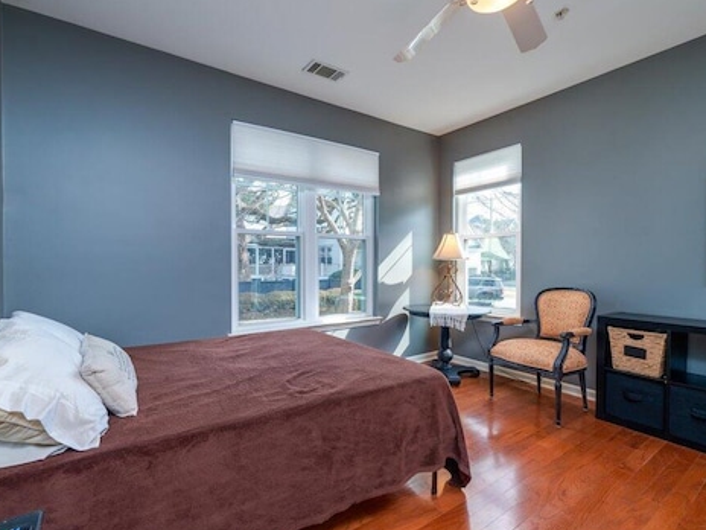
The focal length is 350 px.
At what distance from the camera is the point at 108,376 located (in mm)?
1284

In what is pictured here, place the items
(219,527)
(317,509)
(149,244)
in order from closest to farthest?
(219,527) → (317,509) → (149,244)

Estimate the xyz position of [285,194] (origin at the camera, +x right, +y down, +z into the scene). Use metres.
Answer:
(-0.65, -0.66, 3.22)

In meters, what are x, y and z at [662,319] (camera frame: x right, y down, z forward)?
(2.22, 0.39, 2.78)

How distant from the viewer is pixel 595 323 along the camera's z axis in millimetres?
3291

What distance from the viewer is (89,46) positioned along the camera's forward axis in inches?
87.9

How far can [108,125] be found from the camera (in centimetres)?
229

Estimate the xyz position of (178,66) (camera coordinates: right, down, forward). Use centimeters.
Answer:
(-136, -153, 258)

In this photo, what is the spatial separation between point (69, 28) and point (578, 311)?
442cm

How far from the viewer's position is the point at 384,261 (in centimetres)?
389

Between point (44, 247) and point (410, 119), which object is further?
point (410, 119)

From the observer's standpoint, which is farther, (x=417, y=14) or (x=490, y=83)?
(x=490, y=83)

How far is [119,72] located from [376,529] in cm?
322

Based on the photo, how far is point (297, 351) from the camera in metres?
2.28

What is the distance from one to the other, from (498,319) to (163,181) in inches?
133

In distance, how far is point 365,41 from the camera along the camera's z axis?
2.52 m

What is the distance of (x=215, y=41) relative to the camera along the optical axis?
242cm

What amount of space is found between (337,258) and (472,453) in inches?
80.4

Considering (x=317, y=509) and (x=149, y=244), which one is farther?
(x=149, y=244)

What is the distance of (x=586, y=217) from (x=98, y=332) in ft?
13.3

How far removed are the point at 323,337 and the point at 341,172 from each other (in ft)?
5.60

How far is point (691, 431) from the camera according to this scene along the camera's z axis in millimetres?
2490

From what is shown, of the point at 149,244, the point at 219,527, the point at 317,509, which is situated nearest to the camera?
the point at 219,527
